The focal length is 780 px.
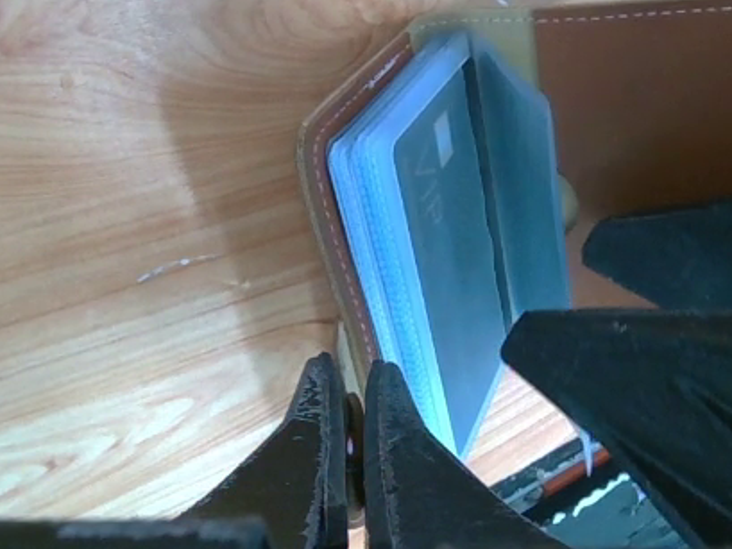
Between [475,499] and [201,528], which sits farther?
[475,499]

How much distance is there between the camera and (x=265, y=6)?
16.9 cm

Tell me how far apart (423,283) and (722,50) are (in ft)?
0.261

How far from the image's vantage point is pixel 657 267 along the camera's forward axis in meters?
0.182

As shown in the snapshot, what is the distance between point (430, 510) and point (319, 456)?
0.020 m

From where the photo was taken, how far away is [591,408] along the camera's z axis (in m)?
0.149

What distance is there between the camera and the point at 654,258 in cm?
18.2

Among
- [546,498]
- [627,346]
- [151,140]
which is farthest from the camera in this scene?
[546,498]

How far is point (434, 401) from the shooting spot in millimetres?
177

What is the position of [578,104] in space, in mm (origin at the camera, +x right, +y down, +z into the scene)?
(49, -39, 180)

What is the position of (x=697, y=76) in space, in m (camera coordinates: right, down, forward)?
(0.071, -0.043, 0.167)

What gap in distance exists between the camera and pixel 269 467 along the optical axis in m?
0.093

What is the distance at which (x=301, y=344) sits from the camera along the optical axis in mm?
204

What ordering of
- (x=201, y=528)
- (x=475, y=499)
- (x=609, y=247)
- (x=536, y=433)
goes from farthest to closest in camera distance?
(x=536, y=433), (x=609, y=247), (x=475, y=499), (x=201, y=528)

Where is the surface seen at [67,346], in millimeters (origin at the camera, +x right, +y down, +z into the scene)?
(-66, 16, 169)

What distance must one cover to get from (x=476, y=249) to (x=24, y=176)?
0.102 m

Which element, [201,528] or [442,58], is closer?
[201,528]

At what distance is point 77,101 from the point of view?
15.4 cm

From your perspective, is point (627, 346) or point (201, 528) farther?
point (627, 346)

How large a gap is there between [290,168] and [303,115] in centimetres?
1.3

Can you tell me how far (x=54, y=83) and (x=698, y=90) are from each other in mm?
134

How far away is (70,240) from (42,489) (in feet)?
0.197

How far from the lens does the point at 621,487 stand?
31.9 centimetres
